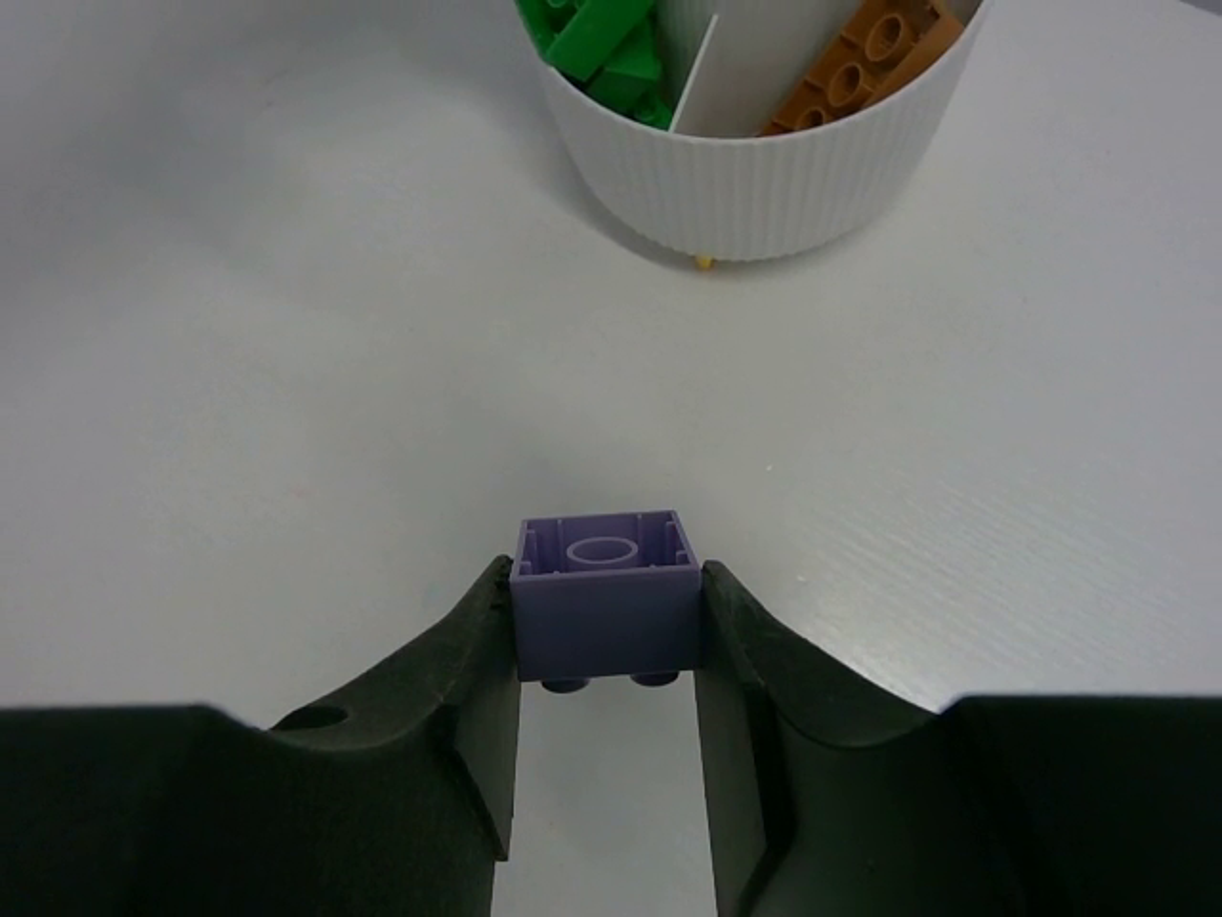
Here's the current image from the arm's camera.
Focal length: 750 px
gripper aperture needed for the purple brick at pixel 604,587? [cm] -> The purple brick at pixel 604,587: about 3.1 centimetres.
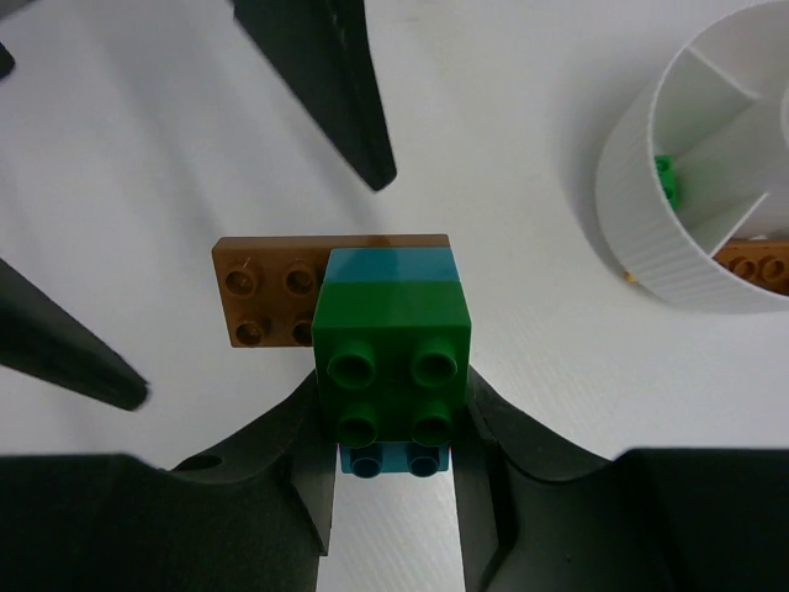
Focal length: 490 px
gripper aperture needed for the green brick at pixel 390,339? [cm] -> The green brick at pixel 390,339: about 3.1 centimetres.
